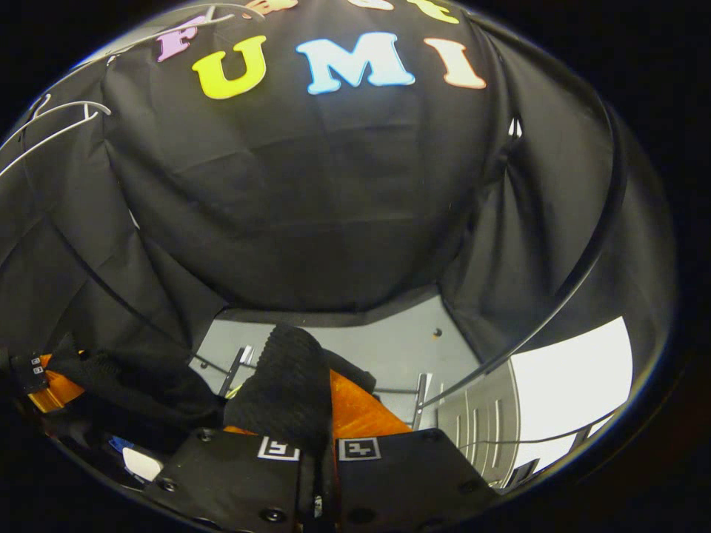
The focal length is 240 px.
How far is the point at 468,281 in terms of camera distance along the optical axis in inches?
41.25

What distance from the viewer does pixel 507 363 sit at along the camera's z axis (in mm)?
371

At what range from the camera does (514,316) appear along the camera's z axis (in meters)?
0.812

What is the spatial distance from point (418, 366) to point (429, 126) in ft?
3.507

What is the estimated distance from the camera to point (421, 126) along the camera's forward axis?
0.643 metres

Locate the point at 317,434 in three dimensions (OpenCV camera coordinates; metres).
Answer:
(-0.011, 0.072, 0.068)

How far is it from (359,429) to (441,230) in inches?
39.93

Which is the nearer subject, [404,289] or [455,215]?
[455,215]

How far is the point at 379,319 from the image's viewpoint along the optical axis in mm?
1166

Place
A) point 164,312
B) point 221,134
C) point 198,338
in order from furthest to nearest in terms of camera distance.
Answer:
point 198,338, point 164,312, point 221,134

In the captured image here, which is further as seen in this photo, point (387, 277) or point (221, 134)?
point (387, 277)

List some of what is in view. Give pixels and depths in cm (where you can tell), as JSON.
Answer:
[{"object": "grey floor", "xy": [377, 348], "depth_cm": 104.9}, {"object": "white hanger", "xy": [44, 126]}]

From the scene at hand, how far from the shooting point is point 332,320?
3.886 feet

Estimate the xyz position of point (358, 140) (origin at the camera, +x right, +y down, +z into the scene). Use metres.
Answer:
(0.027, -0.470, 0.685)

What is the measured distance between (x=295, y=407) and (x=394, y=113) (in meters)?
0.838

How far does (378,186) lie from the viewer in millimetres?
803

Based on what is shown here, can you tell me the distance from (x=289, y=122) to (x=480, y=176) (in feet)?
2.404

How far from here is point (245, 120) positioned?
59.4cm
